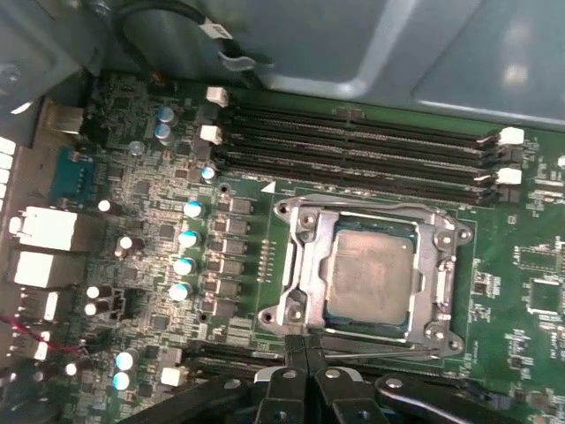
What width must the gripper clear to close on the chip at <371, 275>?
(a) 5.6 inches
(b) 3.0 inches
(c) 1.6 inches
c
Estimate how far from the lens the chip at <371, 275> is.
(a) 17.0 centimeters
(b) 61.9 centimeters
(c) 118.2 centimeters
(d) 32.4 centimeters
a
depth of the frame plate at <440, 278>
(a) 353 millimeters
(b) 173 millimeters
b
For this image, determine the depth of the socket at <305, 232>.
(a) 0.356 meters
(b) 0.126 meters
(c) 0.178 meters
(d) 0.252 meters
c
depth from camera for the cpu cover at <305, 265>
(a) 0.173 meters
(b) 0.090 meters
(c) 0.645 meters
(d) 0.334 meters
a
